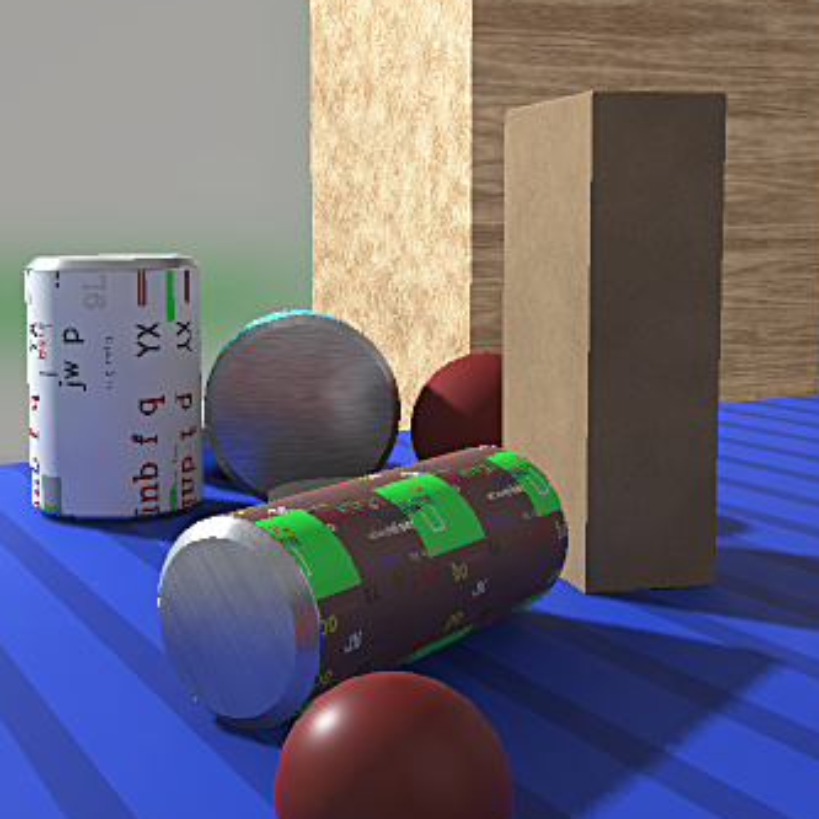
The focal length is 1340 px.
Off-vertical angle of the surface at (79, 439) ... 0°
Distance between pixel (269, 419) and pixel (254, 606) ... 0.253m
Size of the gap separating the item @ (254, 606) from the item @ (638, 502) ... 0.028m
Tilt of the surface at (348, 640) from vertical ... 5°
